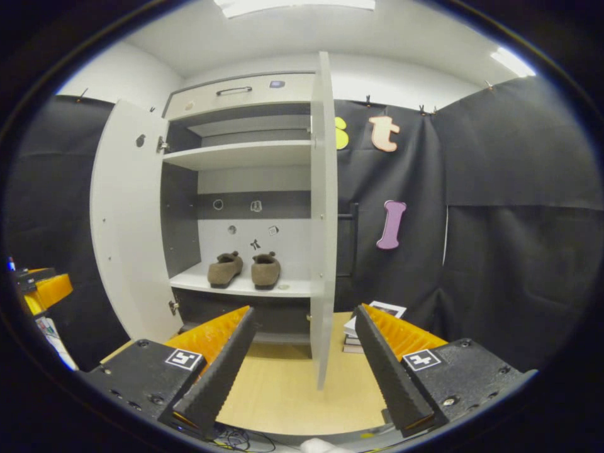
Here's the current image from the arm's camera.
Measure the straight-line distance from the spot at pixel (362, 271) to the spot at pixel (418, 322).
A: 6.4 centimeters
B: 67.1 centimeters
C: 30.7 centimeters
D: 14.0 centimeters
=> B
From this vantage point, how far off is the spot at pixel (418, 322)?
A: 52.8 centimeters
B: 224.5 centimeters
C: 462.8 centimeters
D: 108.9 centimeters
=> D
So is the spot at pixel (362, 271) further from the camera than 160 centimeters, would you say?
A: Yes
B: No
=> B
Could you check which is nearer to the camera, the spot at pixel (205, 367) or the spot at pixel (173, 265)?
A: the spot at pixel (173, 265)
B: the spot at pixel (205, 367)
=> B
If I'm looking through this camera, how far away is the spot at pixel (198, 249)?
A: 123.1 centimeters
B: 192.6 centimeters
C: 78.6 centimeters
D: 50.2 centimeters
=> C
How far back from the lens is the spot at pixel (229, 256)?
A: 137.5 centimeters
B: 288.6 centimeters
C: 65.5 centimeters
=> C
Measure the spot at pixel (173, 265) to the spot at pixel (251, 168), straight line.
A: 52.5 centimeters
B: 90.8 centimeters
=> A
